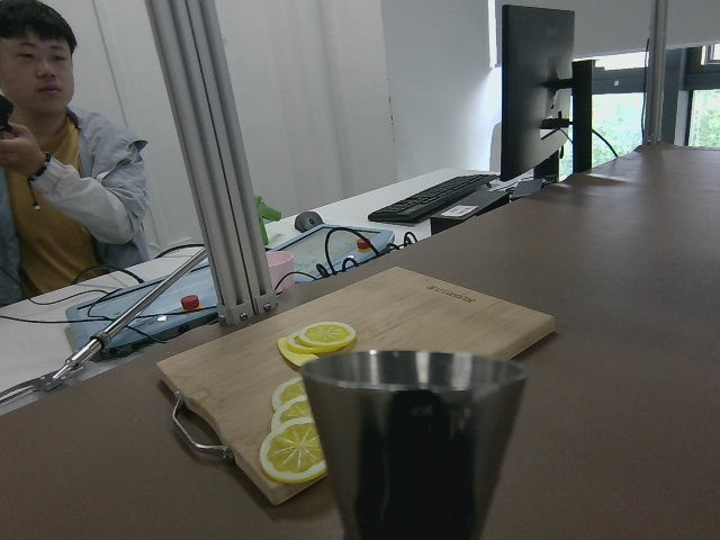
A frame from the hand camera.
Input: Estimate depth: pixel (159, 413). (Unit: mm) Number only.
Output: 472
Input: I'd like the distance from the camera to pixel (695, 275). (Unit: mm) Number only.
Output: 614
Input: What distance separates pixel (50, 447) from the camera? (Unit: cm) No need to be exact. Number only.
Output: 44
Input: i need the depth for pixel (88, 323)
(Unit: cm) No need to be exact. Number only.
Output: 86
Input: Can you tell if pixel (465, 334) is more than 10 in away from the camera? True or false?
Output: True.
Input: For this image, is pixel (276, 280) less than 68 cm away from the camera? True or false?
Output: False.
